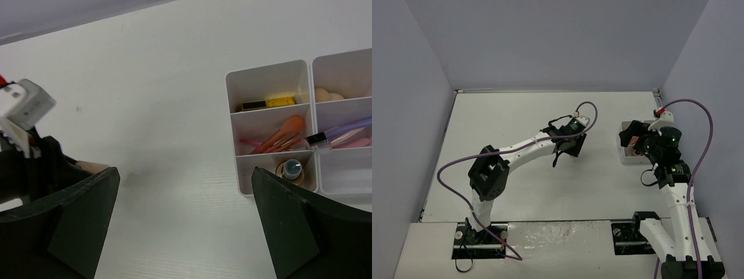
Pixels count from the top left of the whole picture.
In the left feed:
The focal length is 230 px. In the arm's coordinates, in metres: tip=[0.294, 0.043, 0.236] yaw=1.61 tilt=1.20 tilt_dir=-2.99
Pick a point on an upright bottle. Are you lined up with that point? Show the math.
Upright bottle: at (290, 170)
Going straight down, the gripper lands at: (230, 197)
Offset right in the picture ≈ 0.082 m
Offset up in the picture ≈ 0.021 m
Picture right, in the arm's axes = (cos(yaw), sin(yaw)) = (cos(1.61), sin(1.61)) = (-0.039, 0.999)
Picture up, in the arm's axes = (-sin(yaw), cos(yaw)) = (-0.999, -0.039)
Move = offset right × picture right + offset up × picture up = 0.082 × (-0.039, 0.999) + 0.021 × (-0.999, -0.039) = (-0.024, 0.081) m
Goal = tip + move = (0.294, 0.043) + (-0.024, 0.081) = (0.270, 0.124) m
Distance to move = √((-0.024)² + 0.081²) = 0.084 m
Lined up (within 0.02 m)? 0.084 ≥ 0.02, so no
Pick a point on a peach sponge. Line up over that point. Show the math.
Peach sponge: at (328, 95)
Going straight down, the gripper lands at: (230, 197)
Offset right in the picture ≈ 0.145 m
Offset up in the picture ≈ 0.119 m
Picture right, in the arm's axes = (cos(yaw), sin(yaw)) = (cos(1.61), sin(1.61)) = (-0.039, 0.999)
Picture up, in the arm's axes = (-sin(yaw), cos(yaw)) = (-0.999, -0.039)
Move = offset right × picture right + offset up × picture up = 0.145 × (-0.039, 0.999) + 0.119 × (-0.999, -0.039) = (-0.125, 0.140) m
Goal = tip + move = (0.294, 0.043) + (-0.125, 0.140) = (0.169, 0.183) m
Distance to move = √((-0.125)² + 0.140²) = 0.188 m
Lined up to begin with (within 0.02 m)? 0.188 ≥ 0.02, so no
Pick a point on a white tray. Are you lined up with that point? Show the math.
White tray: at (311, 81)
Going straight down, the gripper lands at: (230, 197)
Offset right in the picture ≈ 0.114 m
Offset up in the picture ≈ 0.115 m
Picture right, in the arm's axes = (cos(yaw), sin(yaw)) = (cos(1.61), sin(1.61)) = (-0.039, 0.999)
Picture up, in the arm's axes = (-sin(yaw), cos(yaw)) = (-0.999, -0.039)
Move = offset right × picture right + offset up × picture up = 0.114 × (-0.039, 0.999) + 0.115 × (-0.999, -0.039) = (-0.119, 0.109) m
Goal = tip + move = (0.294, 0.043) + (-0.119, 0.109) = (0.175, 0.152) m
Distance to move = √((-0.119)² + 0.109²) = 0.161 m
Lined up (within 0.02 m)? 0.161 ≥ 0.02, so no
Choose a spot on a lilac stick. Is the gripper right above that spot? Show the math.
Lilac stick: at (343, 130)
Going straight down, the gripper lands at: (230, 197)
Offset right in the picture ≈ 0.161 m
Offset up in the picture ≈ 0.080 m
Picture right, in the arm's axes = (cos(yaw), sin(yaw)) = (cos(1.61), sin(1.61)) = (-0.039, 0.999)
Picture up, in the arm's axes = (-sin(yaw), cos(yaw)) = (-0.999, -0.039)
Move = offset right × picture right + offset up × picture up = 0.161 × (-0.039, 0.999) + 0.080 × (-0.999, -0.039) = (-0.086, 0.158) m
Goal = tip + move = (0.294, 0.043) + (-0.086, 0.158) = (0.208, 0.201) m
Distance to move = √((-0.086)² + 0.158²) = 0.180 m
Lined up (within 0.02 m)? 0.180 ≥ 0.02, so no
